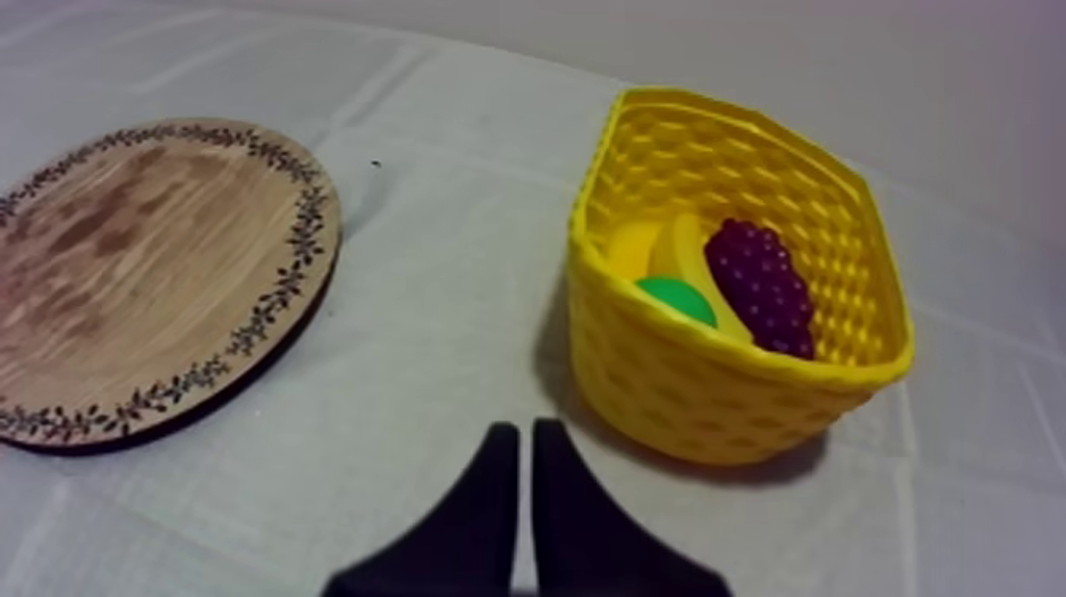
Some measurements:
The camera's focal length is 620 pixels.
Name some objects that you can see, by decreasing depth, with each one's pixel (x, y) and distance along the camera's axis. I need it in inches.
purple grape bunch: [749, 264], 14.7 in
round wooden board: [148, 269], 13.0 in
green toy fruit: [681, 296], 12.7 in
yellow basket: [674, 386], 10.3 in

